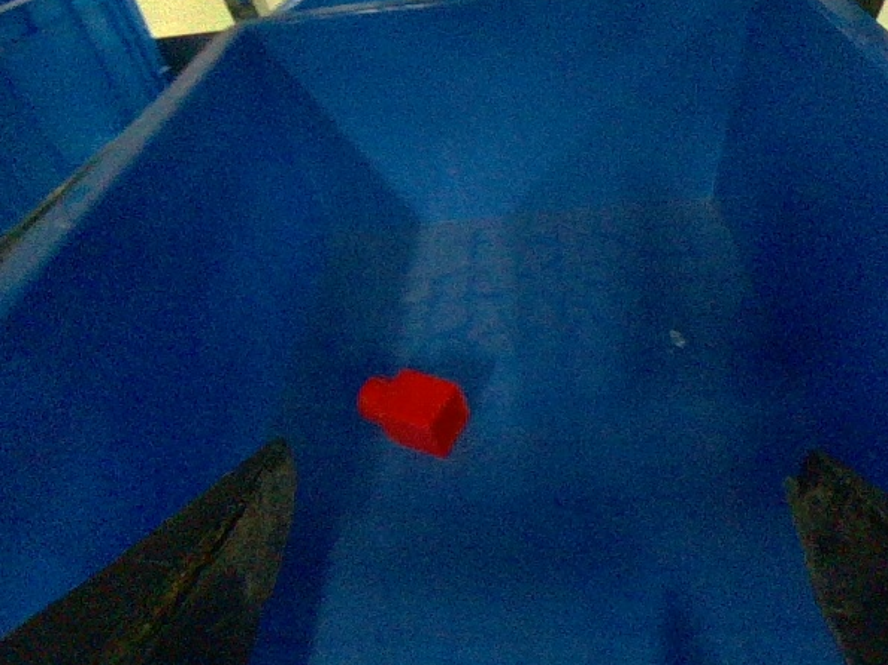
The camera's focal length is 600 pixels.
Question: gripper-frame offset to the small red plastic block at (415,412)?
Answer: Left 4.9 cm, down 12.9 cm, forward 17.6 cm

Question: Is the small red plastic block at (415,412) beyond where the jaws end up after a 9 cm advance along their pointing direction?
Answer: Yes

